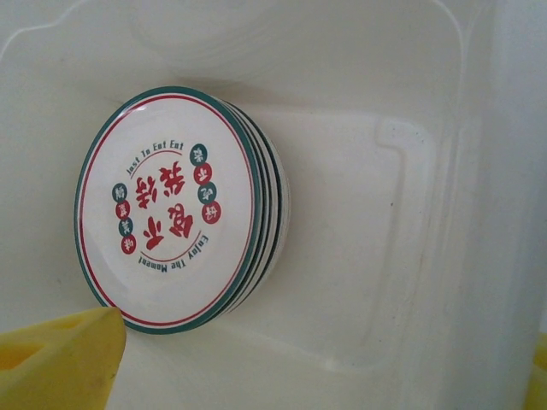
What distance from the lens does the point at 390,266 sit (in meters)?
0.228

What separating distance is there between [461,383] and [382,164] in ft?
0.582

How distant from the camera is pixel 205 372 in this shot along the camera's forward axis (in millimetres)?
292

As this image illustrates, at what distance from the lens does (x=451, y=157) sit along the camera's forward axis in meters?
0.219

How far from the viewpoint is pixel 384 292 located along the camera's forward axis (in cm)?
22.9

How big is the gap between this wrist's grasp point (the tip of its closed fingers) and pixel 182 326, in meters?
0.151

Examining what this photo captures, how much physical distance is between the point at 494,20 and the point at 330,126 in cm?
12.3

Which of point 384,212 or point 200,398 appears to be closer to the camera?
point 384,212

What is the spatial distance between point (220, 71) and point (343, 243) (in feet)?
0.638

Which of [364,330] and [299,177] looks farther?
[299,177]

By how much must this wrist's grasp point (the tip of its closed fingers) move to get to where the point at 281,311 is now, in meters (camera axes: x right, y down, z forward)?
(0.006, 0.050, 0.169)

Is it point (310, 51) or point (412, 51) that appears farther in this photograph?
point (310, 51)

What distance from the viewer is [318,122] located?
26.4cm

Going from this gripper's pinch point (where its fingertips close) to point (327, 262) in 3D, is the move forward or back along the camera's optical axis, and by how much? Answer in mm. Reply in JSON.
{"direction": "forward", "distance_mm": 154}

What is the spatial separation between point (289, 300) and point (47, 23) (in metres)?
0.488

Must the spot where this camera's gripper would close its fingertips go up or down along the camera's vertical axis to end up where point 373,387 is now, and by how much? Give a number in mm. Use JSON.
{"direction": "down", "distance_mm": 92}

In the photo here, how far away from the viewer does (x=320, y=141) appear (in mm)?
262

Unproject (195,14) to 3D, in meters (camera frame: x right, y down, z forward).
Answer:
(-0.076, -0.191, 0.332)

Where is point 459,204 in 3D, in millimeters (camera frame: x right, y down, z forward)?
(119, 0, 212)

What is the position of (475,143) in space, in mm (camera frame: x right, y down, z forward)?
(130, -40, 213)

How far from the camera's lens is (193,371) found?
0.977 feet

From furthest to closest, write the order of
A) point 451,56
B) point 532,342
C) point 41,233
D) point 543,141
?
1. point 41,233
2. point 451,56
3. point 543,141
4. point 532,342

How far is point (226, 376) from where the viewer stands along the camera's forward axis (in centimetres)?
28.2

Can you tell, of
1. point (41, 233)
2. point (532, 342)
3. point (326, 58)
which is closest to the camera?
point (532, 342)

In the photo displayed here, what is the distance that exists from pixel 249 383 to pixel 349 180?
182mm

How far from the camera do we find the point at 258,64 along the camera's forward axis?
29.4 cm

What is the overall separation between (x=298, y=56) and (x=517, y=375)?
0.265 m
